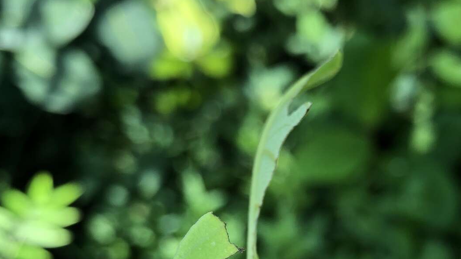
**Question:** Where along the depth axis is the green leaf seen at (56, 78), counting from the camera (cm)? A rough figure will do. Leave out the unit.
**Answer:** 46

